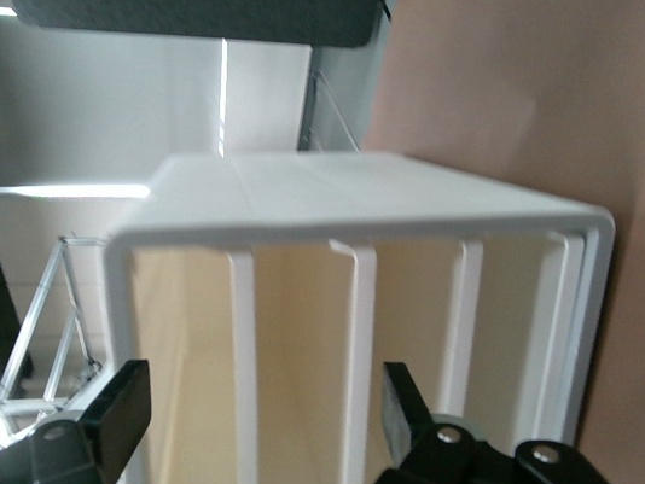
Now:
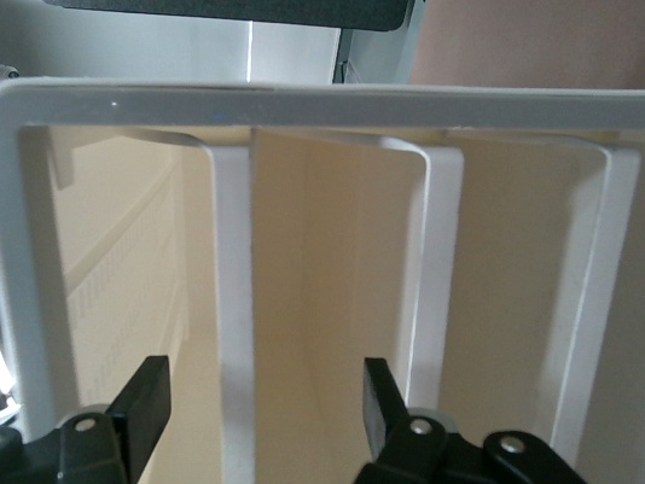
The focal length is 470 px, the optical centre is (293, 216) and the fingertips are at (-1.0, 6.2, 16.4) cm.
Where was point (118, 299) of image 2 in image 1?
[156, 334]
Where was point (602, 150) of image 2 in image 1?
[461, 242]
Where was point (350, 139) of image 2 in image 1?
[311, 243]
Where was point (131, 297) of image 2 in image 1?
[160, 330]
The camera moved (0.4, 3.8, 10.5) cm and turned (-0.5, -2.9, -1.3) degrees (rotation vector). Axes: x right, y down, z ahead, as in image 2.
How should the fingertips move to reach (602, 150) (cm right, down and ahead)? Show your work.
Same point in image 1: (461, 242)
Lens distortion: small
With the camera's turn undone = (461, 242) rotated by (0.5, 2.9, 1.3) degrees = (488, 243)
Shift in x = 488 - 602 = -114 px
Pixels from centre = 488 - 293 = 195 px
Depth = (focal length * move right - pixels from centre * move ahead) / shift = (470 * 0.4 - 195 * 10.5) / (-114) = (188 - 2047.5) / (-114) = -1859.5 / (-114) = 16.3 cm
Right of the camera = (x - centre x) * depth / focal length = (602 - 293) * 16.3 / 470 = 10.7 cm
Down from the camera = (y - centre y) * depth / focal length = (150 - 216) * 16.3 / 470 = -2.3 cm
Offset = (right, down, depth) - fingertips = (10.7, -2.3, 16.3) - (-1.0, 6.2, 16.4) = (11.7, -8.5, -0.1) cm
If I closed now, would that point be between the fingertips? no
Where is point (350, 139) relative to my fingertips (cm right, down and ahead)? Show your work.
Same point in image 1: (311, 243)
Lens distortion: small
With the camera's turn undone = (311, 243) rotated by (0.5, 2.9, 1.3) degrees = (334, 240)
Shift in y = 240 - 139 = 101 px
Pixels from centre = 240 - 216 = 24 px
Depth = (focal length * move down - pixels from centre * move ahead) / shift = (470 * 3.8 - 24 * 10.5) / 101 = (1786 - 252) / 101 = 1534 / 101 = 15.2 cm
Right of the camera = (x - centre x) * depth / focal length = (350 - 293) * 15.2 / 470 = 1.8 cm
Down from the camera = (y - centre y) * depth / focal length = (139 - 216) * 15.2 / 470 = -2.5 cm
Offset = (right, down, depth) - fingertips = (1.8, -2.5, 15.2) - (-1.0, 6.2, 16.4) = (2.8, -8.7, -1.2) cm
If I closed now, would that point be between the fingertips? no
